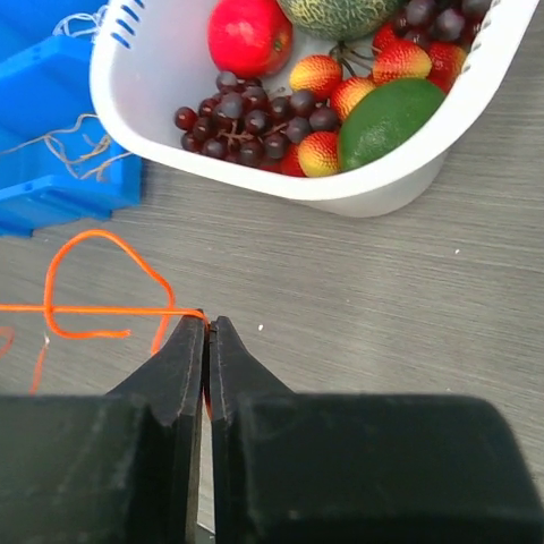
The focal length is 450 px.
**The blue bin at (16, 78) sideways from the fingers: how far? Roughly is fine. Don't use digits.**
two hundred twelve millimetres left

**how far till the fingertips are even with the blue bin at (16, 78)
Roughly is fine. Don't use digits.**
three hundred seventy-seven millimetres

